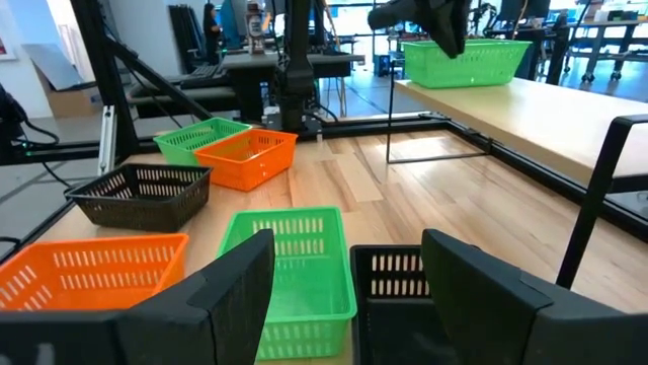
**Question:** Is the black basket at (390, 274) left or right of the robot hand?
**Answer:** right

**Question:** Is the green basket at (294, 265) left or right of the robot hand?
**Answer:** left

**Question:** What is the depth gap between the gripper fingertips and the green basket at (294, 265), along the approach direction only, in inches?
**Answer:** around 8.0 in

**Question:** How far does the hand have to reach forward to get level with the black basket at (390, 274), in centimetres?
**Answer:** around 15.0 cm

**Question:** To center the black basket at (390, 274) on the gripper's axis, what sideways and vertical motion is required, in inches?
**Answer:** 1.9 in right, 4.8 in down

